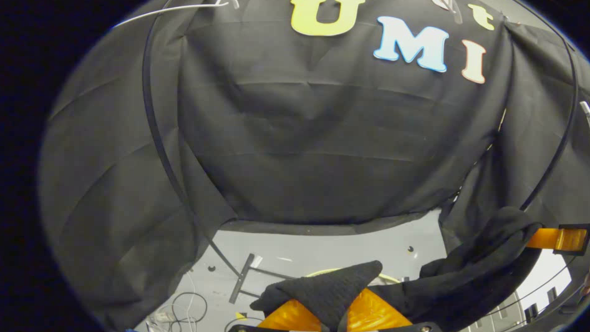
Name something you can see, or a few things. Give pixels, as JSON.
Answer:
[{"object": "black rail", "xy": [153, 118]}]

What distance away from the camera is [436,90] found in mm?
659

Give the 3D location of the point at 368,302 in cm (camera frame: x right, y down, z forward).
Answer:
(4.0, 9.2, 8.6)

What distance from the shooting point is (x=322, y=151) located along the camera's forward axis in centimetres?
90.4

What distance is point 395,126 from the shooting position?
0.791 m

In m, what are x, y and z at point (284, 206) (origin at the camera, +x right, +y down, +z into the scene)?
(-0.069, 0.269, 1.145)

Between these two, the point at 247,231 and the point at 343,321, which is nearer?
the point at 343,321

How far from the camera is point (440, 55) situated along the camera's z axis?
0.561 m

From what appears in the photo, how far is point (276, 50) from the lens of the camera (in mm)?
692

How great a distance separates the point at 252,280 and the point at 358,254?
0.686 meters

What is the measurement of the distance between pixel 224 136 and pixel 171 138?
0.273m

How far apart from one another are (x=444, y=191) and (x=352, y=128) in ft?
2.814

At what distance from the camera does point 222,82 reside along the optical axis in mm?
766

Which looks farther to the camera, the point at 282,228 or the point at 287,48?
the point at 282,228

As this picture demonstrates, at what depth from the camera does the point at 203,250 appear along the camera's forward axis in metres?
1.114

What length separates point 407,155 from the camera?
881mm

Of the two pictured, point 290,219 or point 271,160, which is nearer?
point 271,160

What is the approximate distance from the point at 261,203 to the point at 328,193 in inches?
15.82
